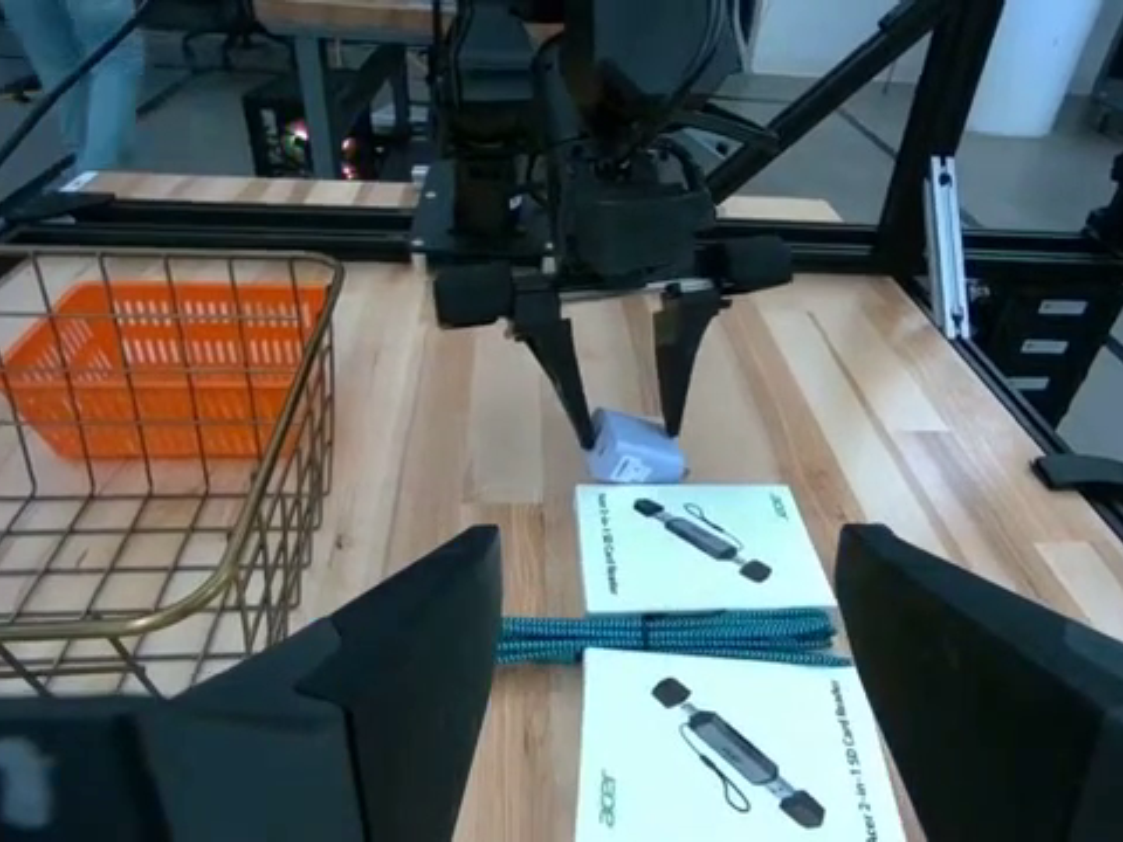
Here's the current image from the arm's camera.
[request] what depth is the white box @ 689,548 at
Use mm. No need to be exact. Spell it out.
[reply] Three hundred seventy millimetres.
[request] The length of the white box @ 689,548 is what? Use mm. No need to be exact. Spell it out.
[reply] One hundred fifteen millimetres.
